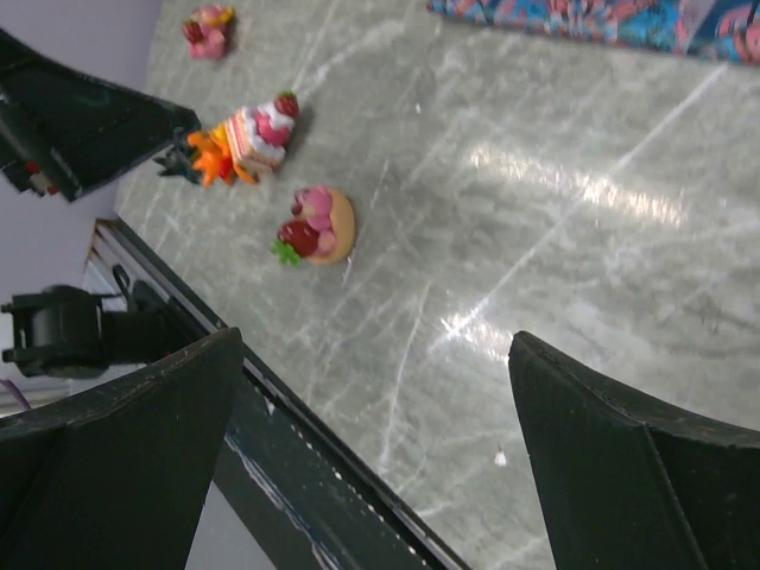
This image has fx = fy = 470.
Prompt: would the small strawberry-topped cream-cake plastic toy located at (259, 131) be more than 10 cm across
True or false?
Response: false

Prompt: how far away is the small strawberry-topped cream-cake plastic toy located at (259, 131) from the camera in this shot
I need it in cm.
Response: 40.6

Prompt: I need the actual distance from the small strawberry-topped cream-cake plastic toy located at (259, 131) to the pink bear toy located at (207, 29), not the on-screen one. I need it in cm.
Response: 17.7

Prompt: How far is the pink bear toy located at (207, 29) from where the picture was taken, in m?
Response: 0.488

